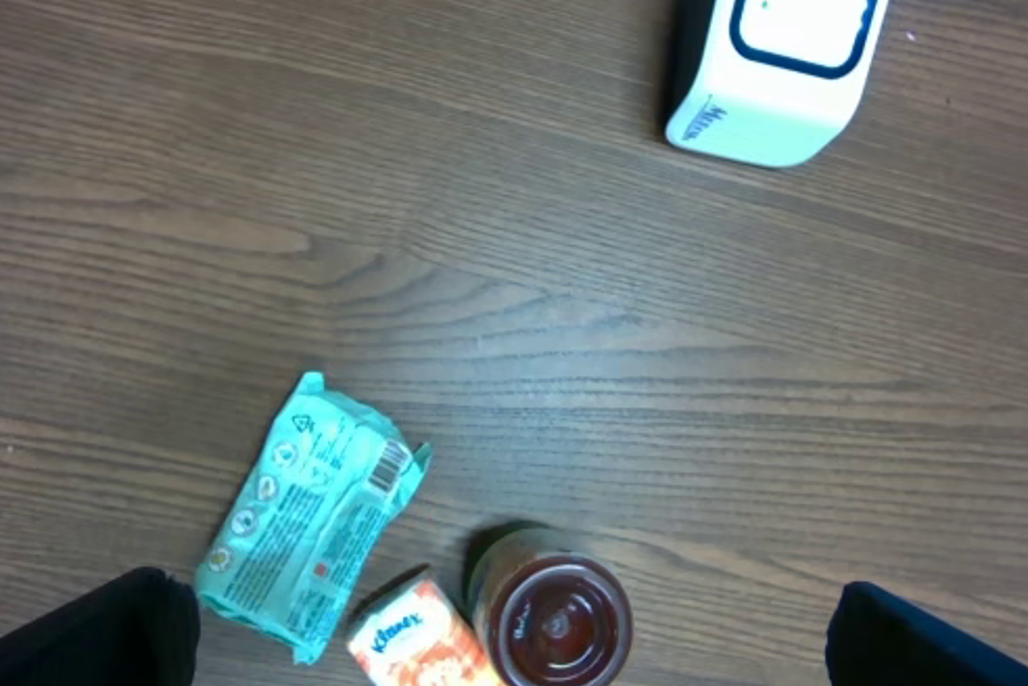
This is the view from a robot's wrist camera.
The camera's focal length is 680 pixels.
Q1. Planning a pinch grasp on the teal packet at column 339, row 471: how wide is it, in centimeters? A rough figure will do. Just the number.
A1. 7

